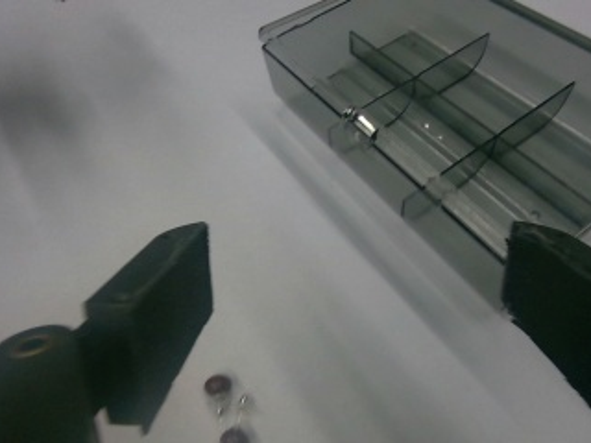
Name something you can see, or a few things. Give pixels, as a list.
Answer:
- box (486,139)

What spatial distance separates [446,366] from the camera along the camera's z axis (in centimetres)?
16.4

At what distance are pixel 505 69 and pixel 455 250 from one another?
0.14 metres

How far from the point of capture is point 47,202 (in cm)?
24.9

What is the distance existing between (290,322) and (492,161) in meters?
0.14

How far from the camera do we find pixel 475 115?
233 millimetres

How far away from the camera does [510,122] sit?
0.739ft

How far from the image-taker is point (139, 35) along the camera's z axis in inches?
12.97

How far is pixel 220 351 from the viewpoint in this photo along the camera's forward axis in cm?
18.4

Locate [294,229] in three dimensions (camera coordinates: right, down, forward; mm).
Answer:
(0, 4, 211)

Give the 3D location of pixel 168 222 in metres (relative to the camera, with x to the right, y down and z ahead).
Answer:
(-0.069, 0.000, 0.227)

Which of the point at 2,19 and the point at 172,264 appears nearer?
the point at 172,264

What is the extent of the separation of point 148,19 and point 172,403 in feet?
1.00

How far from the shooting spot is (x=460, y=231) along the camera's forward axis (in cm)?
19.5

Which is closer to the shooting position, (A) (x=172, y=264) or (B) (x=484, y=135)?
(A) (x=172, y=264)

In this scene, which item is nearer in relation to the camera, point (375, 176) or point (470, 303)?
point (470, 303)

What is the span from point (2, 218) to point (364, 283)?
0.21 meters

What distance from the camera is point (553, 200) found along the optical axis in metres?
0.20
